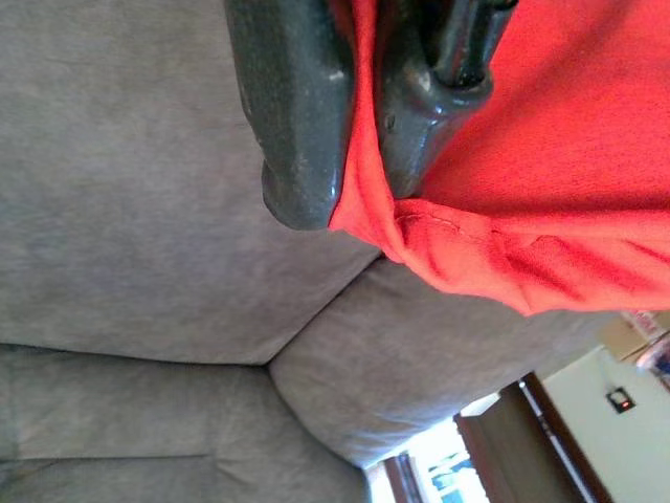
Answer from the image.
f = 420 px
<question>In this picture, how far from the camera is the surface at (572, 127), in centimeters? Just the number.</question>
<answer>9.2</answer>
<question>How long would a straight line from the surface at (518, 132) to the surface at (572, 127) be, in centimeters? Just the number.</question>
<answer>1.2</answer>
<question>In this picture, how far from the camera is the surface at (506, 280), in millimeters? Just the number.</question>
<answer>78</answer>
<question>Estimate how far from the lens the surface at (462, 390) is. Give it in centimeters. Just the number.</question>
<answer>55.2</answer>
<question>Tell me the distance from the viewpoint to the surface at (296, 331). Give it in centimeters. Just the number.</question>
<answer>60.9</answer>
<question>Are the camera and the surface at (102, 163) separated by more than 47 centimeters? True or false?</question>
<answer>False.</answer>
